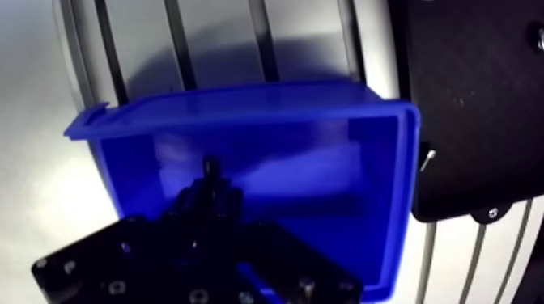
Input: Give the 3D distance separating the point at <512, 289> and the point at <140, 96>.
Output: 388 mm
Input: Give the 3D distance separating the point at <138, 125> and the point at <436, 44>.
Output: 164 mm
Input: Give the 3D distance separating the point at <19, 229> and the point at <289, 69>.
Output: 308 mm
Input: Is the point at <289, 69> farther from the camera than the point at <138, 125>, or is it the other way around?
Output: The point at <289, 69>
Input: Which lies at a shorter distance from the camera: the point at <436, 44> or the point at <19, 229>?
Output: The point at <436, 44>
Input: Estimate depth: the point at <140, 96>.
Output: 186 mm
